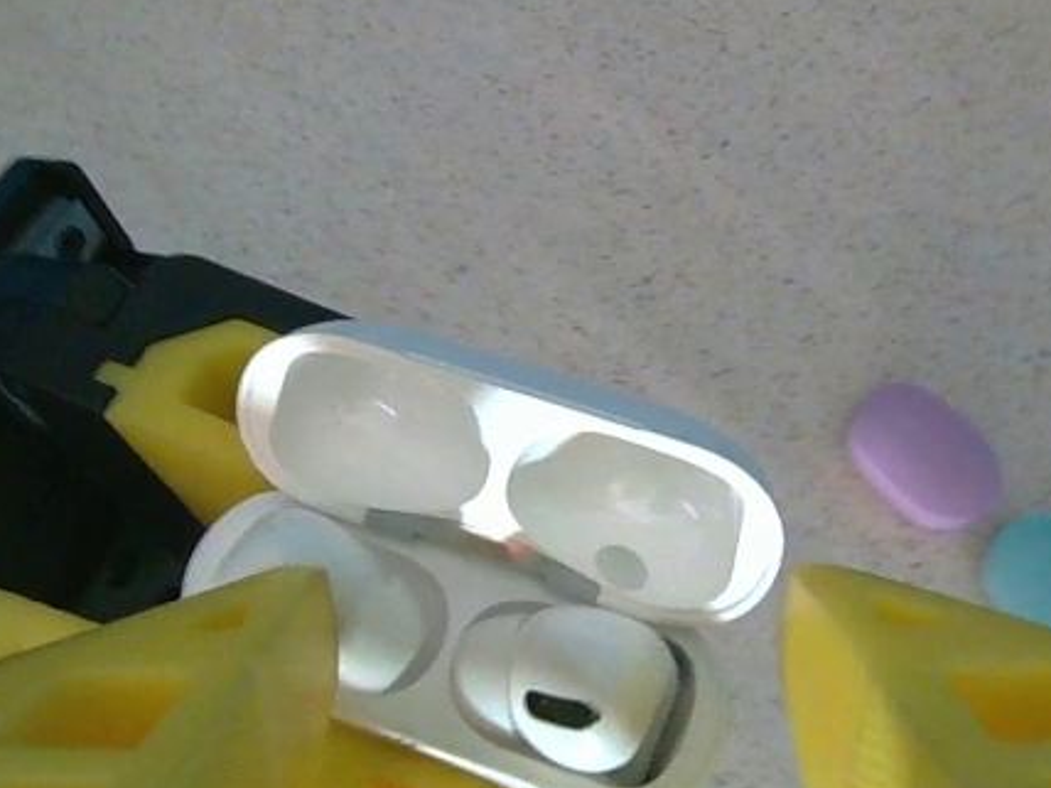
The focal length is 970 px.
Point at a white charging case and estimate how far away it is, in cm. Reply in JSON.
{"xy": [489, 605], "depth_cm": 10.0}
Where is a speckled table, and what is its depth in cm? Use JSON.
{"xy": [686, 28], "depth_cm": 50.9}
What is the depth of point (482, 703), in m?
0.10
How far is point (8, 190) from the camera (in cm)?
13.9
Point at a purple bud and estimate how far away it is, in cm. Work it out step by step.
Position in the image: (924, 457)
Opposite edges: (885, 499), (966, 417)
Span in pixels = sqrt((966 - 885)^2 + (499 - 417)^2) = 115 px
True span ≈ 4.5 cm
Distance = focal length * true span / span in pixels = 970 * 4.5 / 115 = 38.0 cm
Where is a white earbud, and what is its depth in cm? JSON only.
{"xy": [588, 691], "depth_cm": 9.4}
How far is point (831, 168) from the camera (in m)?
0.46
